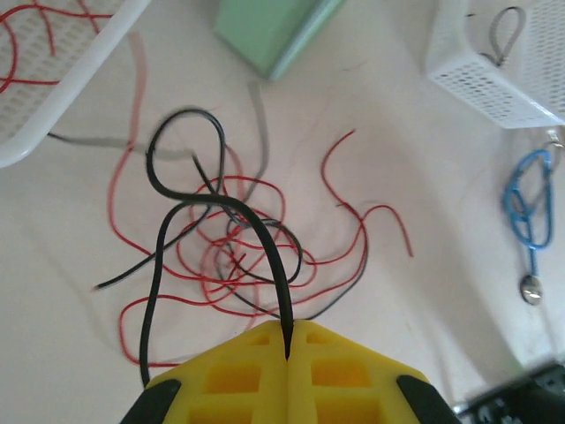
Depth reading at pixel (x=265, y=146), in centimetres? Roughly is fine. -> 41
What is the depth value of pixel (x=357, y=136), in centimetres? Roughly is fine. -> 46
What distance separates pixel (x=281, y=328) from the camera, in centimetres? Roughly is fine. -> 9
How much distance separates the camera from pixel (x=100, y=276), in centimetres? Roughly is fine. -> 33
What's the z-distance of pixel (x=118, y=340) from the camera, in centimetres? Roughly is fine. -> 32
